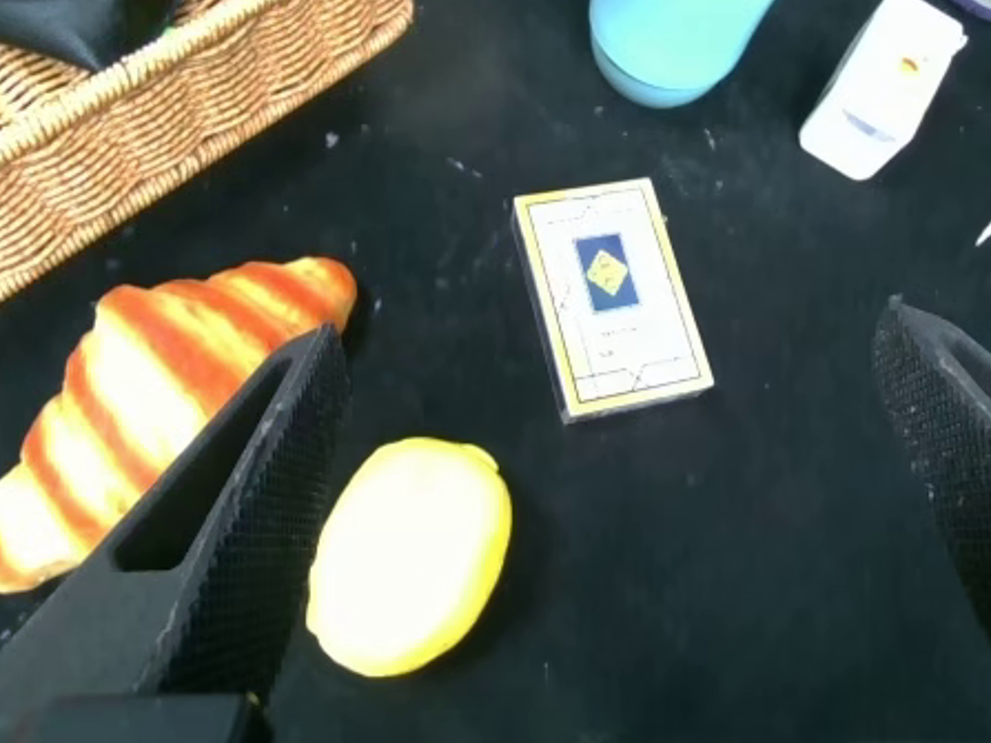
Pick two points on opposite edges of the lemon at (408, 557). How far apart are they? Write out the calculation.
Physical span ≈ 7.6 cm
Edges: (353, 668), (465, 444)
Span in pixels = √((465 − 353)² + (668 − 444)²) = 250 px
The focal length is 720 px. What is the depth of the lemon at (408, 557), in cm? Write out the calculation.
Depth = focal length × physical span ÷ span in pixels = 720 × 7.6 ÷ 250 = 21.9 cm
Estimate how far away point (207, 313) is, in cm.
24.3
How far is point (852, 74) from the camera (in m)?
0.325
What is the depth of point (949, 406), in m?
0.096
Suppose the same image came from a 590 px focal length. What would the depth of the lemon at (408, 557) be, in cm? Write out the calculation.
Depth = focal length × physical span ÷ span in pixels = 590 × 7.6 ÷ 250 = 17.9 cm
